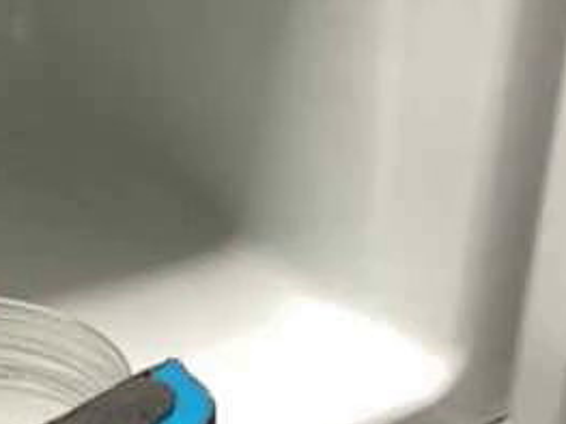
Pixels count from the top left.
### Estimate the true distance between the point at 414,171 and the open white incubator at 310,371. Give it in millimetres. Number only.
68

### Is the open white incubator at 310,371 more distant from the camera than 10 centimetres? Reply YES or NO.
YES

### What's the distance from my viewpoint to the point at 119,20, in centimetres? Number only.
40

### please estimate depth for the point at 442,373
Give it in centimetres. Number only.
28

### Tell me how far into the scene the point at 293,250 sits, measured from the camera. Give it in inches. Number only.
13

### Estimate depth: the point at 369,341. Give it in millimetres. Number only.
303

